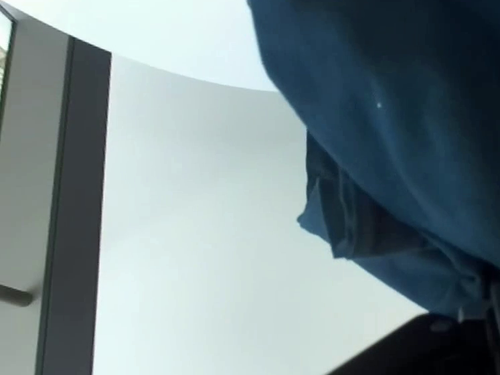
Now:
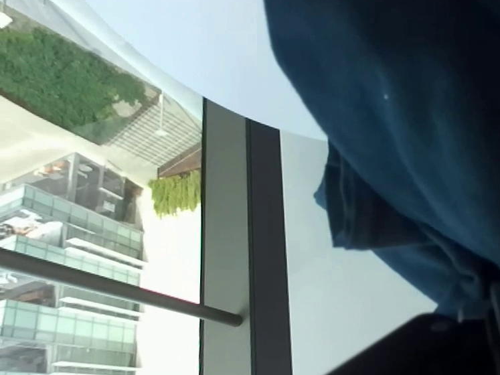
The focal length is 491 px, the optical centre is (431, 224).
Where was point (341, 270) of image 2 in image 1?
[171, 244]
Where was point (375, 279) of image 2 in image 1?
[213, 256]
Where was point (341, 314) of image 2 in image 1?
[165, 296]
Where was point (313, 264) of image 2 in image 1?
[136, 235]
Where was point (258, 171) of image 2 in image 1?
[78, 119]
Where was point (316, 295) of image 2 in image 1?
[136, 273]
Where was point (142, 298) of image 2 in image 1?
out of view
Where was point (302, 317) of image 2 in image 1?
[114, 299]
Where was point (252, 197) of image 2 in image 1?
[65, 150]
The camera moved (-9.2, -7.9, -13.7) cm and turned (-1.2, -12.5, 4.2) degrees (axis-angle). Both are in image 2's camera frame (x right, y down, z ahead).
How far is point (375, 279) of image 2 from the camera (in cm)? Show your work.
Match in image 1: (213, 256)
Lens distortion: small
Corrected for the turn = (213, 256) rotated by (1.2, 12.5, -4.2) degrees = (334, 255)
Shift in x = 334 - 375 = -41 px
Pixels from centre = 334 - 431 = -97 px
Depth = (focal length · move right - pixels from centre · move ahead) / shift = (491 · (-9.2) - (-97) · (-13.7)) / (-41) = (-4517.2 - 1328.9) / (-41) = -5846.1 / (-41) = 142.6 cm
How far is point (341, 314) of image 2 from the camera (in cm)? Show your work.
Match in image 1: (165, 296)
Lens distortion: small
Corrected for the turn = (165, 296) rotated by (1.2, 12.5, -4.2) degrees = (296, 294)
Shift in x = 296 - 341 = -45 px
Pixels from centre = 296 - 431 = -135 px
Depth = (focal length · move right - pixels from centre · move ahead) / shift = (491 · (-9.2) - (-135) · (-13.7)) / (-45) = (-4517.2 - 1849.5) / (-45) = -6366.7 / (-45) = 141.5 cm
